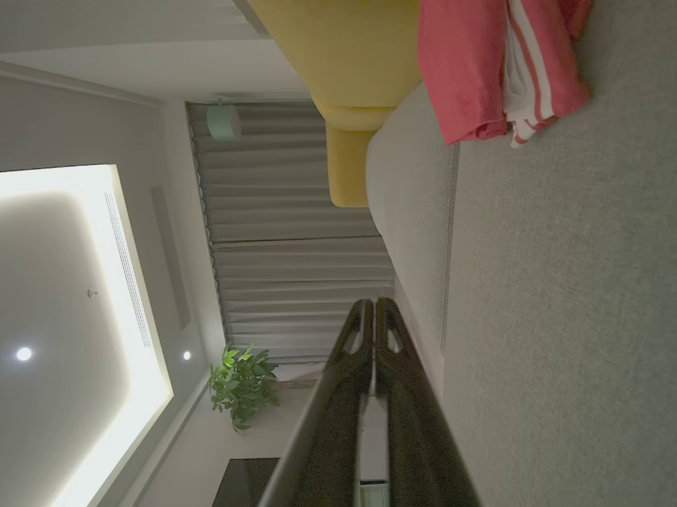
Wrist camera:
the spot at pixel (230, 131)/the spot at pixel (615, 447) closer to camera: the spot at pixel (615, 447)
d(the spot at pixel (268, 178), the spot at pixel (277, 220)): 0.4 meters
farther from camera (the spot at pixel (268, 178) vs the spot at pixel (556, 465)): the spot at pixel (268, 178)
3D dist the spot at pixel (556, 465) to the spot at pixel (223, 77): 2.6 meters
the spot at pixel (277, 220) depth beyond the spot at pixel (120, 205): 1.1 meters
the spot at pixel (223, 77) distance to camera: 2.4 meters
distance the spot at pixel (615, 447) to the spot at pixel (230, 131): 3.3 meters
